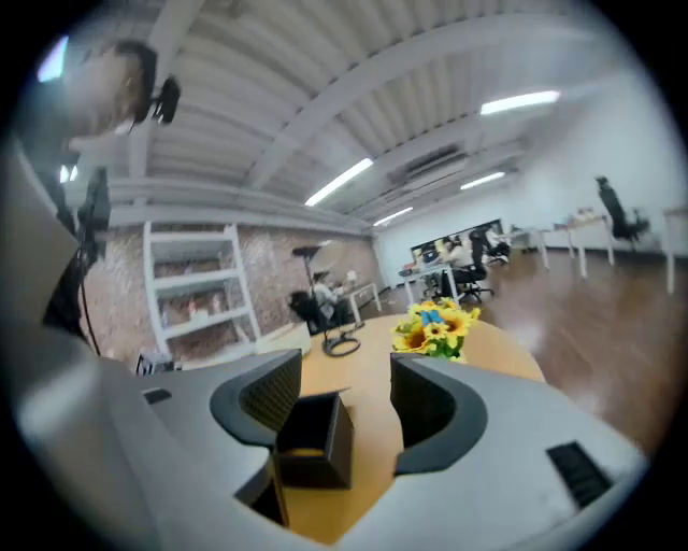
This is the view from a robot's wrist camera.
the point at (x=353, y=197) → the point at (x=242, y=203) length (m) ... 2.63
the point at (x=309, y=238) → the point at (x=320, y=175) length (m) ... 1.48
the point at (x=305, y=191) → the point at (x=200, y=278) length (m) ... 2.63
camera-to-point at (x=374, y=382) distance (m) ... 0.36
depth reading for the point at (x=309, y=238) (m) ... 3.81
depth to the point at (x=353, y=197) (m) ... 3.94
the point at (x=320, y=175) camera depth (m) ... 2.82
nearest pick (the point at (x=200, y=278), the point at (x=305, y=191)) ... point at (x=200, y=278)
